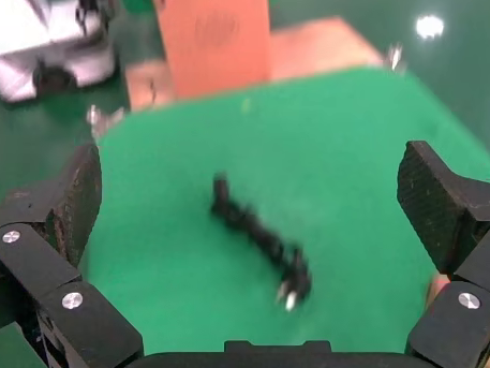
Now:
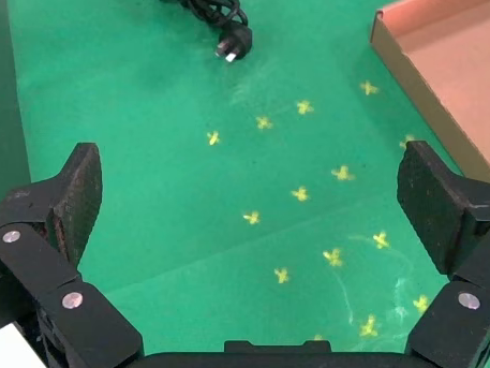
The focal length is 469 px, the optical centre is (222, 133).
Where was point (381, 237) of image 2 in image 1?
out of view
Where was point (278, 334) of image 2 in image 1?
out of view
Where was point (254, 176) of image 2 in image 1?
out of view
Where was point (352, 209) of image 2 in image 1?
out of view
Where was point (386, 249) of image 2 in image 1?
out of view
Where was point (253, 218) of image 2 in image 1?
out of view
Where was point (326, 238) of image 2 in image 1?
out of view
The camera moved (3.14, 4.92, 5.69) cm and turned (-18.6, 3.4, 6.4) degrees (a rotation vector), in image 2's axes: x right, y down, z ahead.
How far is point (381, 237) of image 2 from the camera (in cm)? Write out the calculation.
Match in image 1: out of view, so can't triangulate
Depth ≈ 39.7 cm
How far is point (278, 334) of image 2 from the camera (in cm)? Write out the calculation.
Match in image 1: out of view, so can't triangulate
Depth ≈ 36.1 cm
